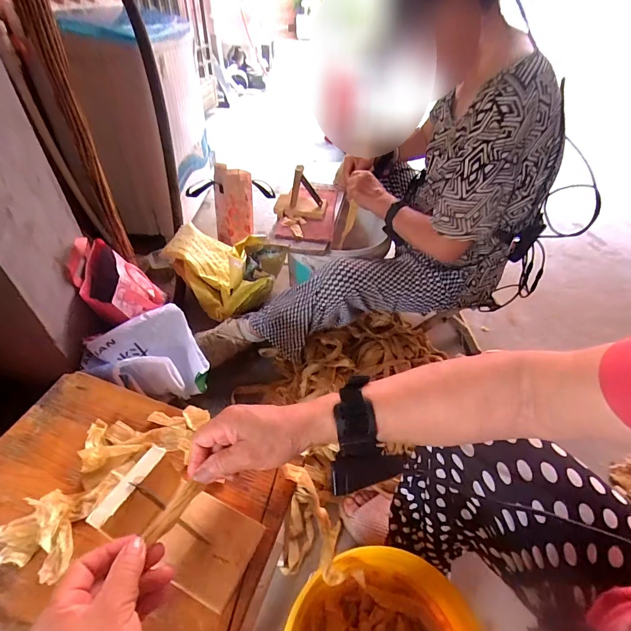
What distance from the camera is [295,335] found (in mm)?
924

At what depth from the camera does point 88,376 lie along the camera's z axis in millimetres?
496

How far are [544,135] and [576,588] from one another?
73.3 centimetres

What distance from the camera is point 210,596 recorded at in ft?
1.066

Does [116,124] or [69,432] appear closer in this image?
[69,432]

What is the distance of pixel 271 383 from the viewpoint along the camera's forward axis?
102.6 cm

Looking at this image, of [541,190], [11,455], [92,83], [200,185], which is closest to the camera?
[11,455]

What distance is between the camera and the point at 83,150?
987 mm

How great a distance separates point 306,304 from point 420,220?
31.8 centimetres

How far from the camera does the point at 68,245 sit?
0.865 meters

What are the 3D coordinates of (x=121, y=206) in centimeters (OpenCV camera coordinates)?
(-70.8, -39.9, 135.4)

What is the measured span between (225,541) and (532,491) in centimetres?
32.0

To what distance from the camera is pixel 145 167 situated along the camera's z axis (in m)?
1.210

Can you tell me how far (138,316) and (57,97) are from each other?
1.881 ft

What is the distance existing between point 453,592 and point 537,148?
781 mm

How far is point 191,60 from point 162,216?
646mm

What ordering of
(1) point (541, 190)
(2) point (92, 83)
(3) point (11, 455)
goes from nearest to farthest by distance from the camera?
(3) point (11, 455) → (1) point (541, 190) → (2) point (92, 83)

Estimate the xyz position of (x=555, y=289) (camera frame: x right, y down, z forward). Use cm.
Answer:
(88.6, -9.5, 136.7)

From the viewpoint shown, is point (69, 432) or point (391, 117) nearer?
point (69, 432)

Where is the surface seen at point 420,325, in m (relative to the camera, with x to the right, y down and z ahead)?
(0.316, 0.030, 1.109)

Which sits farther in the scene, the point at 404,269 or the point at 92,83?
the point at 92,83

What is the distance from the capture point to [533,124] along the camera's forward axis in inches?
27.08

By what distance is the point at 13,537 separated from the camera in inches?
14.02
